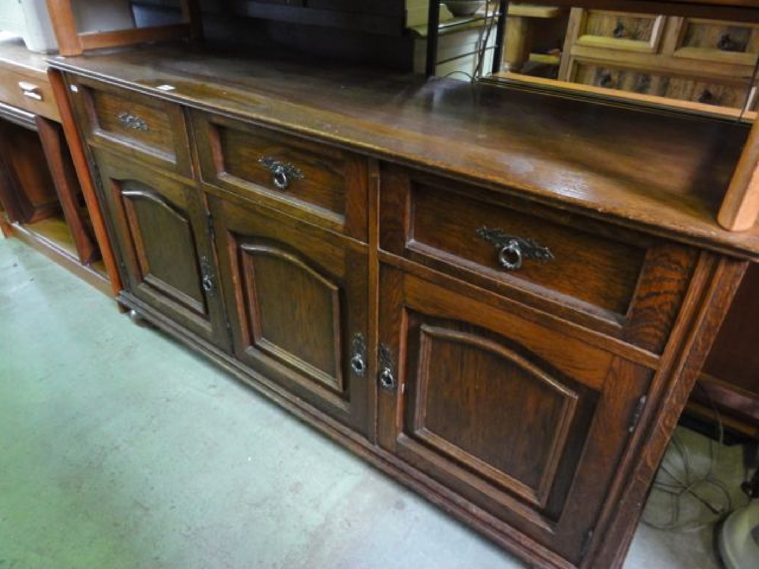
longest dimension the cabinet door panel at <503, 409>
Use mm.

504 millimeters.

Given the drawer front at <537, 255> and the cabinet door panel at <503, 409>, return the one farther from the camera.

The cabinet door panel.

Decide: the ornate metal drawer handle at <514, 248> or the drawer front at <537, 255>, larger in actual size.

The drawer front.

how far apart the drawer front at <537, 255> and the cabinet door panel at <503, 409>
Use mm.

301 millimeters.

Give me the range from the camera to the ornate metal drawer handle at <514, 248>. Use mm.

970 millimeters.

